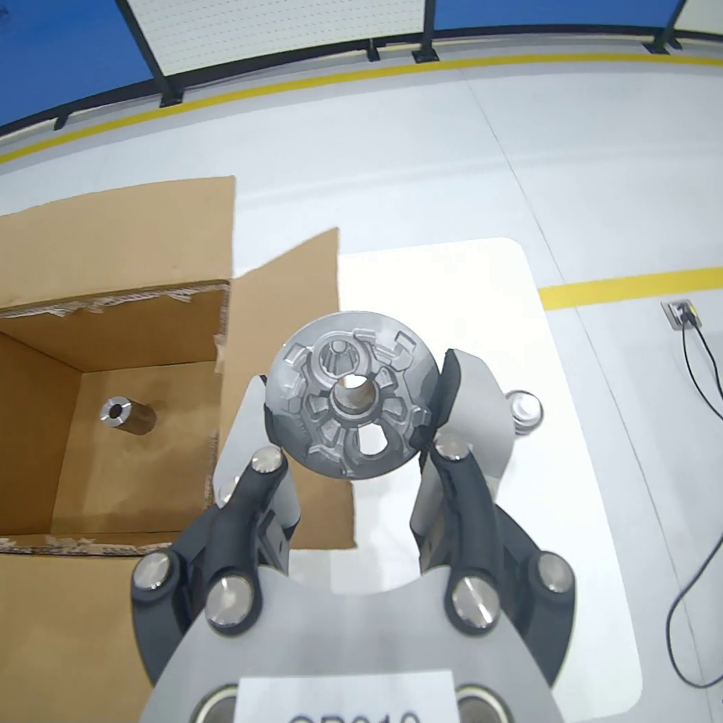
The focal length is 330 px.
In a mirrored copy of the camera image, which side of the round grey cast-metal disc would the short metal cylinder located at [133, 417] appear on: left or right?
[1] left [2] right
2
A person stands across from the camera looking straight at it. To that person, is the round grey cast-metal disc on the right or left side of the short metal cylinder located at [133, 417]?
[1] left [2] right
1
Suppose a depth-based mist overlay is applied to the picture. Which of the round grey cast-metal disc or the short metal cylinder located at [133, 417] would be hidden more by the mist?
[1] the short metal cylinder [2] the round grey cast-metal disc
1
